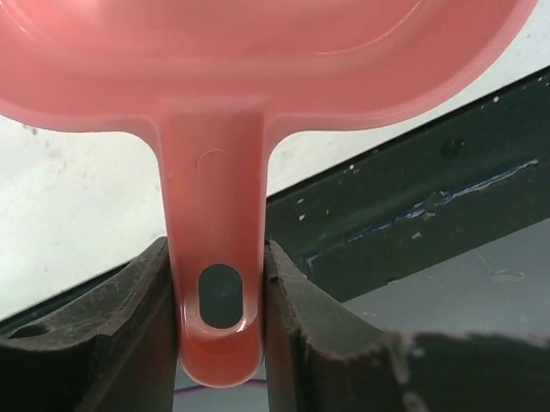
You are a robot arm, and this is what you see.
For my lab report, what is the width of the handle in centimeters? 2.3 cm
What is the depth value of the pink plastic dustpan in centimeters? Maybe 11.5 cm.
